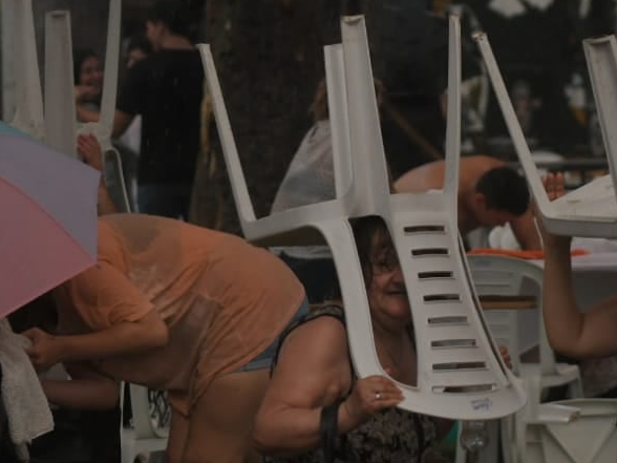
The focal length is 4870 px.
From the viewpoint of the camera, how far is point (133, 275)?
42.6ft

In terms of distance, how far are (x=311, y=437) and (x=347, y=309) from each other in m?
0.28

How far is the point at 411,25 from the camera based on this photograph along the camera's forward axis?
1454 inches

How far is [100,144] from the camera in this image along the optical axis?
15.3m

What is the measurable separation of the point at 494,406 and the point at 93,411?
3.65 metres

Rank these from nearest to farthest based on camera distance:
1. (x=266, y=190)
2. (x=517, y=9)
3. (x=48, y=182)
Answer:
(x=48, y=182) < (x=266, y=190) < (x=517, y=9)

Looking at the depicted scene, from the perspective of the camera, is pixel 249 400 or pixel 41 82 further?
pixel 41 82

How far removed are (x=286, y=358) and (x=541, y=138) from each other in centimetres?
4299

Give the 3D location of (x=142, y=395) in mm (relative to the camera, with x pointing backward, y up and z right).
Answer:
(-16126, -541, -550)

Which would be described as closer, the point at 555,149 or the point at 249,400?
the point at 249,400

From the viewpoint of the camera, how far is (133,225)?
13219mm

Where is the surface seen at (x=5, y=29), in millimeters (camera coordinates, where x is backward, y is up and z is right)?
(-27083, 1120, -1683)

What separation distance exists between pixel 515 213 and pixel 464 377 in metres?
7.85

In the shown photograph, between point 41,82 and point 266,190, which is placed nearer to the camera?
point 41,82

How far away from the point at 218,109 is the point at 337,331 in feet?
6.13

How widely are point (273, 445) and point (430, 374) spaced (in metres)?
0.33

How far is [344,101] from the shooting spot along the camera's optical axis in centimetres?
1007

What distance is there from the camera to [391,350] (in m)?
9.69

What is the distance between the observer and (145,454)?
52.7 feet

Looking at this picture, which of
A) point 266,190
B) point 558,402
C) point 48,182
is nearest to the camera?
point 48,182

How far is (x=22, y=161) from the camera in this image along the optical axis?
11884 mm

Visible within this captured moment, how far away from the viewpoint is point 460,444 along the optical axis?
60.1 ft

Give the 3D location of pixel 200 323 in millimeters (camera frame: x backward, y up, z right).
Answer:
(-12969, -246, -286)
